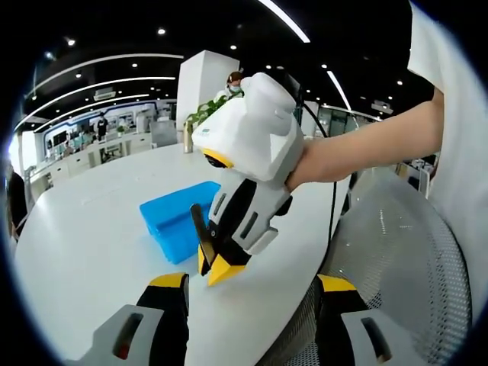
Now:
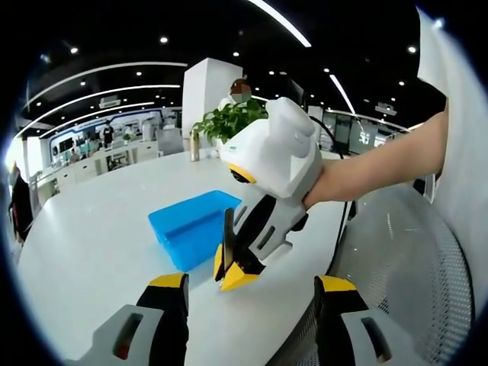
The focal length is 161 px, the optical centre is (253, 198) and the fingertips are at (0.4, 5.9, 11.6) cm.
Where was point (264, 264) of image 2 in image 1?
[249, 254]
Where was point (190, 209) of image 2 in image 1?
[182, 200]
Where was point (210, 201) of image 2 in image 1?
[202, 192]
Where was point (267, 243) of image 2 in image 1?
[250, 231]
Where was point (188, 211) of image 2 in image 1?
[180, 202]
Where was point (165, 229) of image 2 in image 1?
[156, 221]
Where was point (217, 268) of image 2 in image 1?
[202, 263]
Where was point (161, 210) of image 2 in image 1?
[152, 201]
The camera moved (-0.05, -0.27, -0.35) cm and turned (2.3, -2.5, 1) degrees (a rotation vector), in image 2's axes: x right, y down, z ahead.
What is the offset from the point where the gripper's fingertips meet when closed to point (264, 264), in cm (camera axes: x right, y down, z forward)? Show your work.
Match in image 1: (249, 254)
Lens distortion: small
Without the rotation = (249, 254) rotated by (-2.3, 2.5, -1) degrees = (257, 261)
Disparity in x = 257 − 264 = -7 px, too small to triangulate
Depth by eye ≈ 15.1 cm
Right of the camera ≈ 1.1 cm
Down from the camera ≈ 6.7 cm
Offset = (right, down, depth) − fingertips = (1.1, 6.7, 15.1) − (0.4, 5.9, 11.6) = (0.7, 0.8, 3.5) cm
Between the fingers? no
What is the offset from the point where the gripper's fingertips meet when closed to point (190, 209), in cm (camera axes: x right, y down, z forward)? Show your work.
Match in image 1: (182, 200)
Lens distortion: small
Without the rotation = (182, 200) rotated by (-2.3, 2.5, -1) degrees = (190, 208)
Disparity in y = 208 − 209 = -1 px, too small to triangulate
Depth by eye ≈ 30.9 cm
Right of the camera ≈ -12.8 cm
Down from the camera ≈ 2.3 cm
Offset = (right, down, depth) − fingertips = (-12.8, 2.3, 30.9) − (0.4, 5.9, 11.6) = (-13.2, -3.6, 19.3) cm
Between the fingers? no
